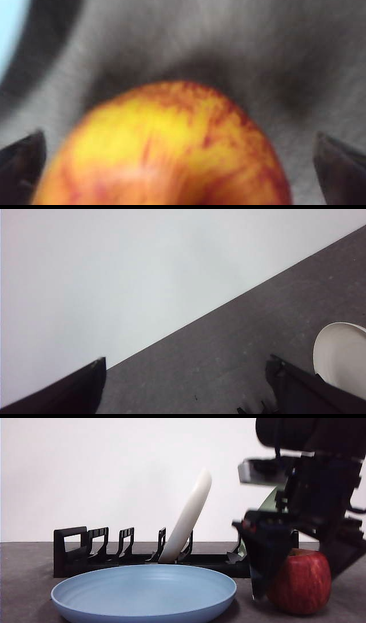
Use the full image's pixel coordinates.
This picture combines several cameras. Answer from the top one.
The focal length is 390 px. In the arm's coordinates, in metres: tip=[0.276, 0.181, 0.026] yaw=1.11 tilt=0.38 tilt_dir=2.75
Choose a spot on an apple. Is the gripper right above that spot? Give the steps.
Apple: pixel (162, 184)
Going straight down, the gripper lands at: (181, 142)
Gap right in the picture ≈ -0.004 m
Gap up in the picture ≈ -0.001 m
Picture right, in the arm's axes = (cos(yaw), sin(yaw)) = (cos(1.11), sin(1.11)) = (0.445, 0.896)
Picture up, in the arm's axes = (-sin(yaw), cos(yaw)) = (-0.896, 0.445)
Move = gap right × picture right + gap up × picture up = -0.004 × (0.445, 0.896) + (-0.001) × (-0.896, 0.445) = (-0.001, -0.004) m
Goal = tip + move = (0.276, 0.181) + (-0.001, -0.004) = (0.275, 0.177) m
Distance to move = √((-0.001)² + (-0.004)²) = 0.004 m
Lined up (within 0.02 m)? 0.004 < 0.02, so yes
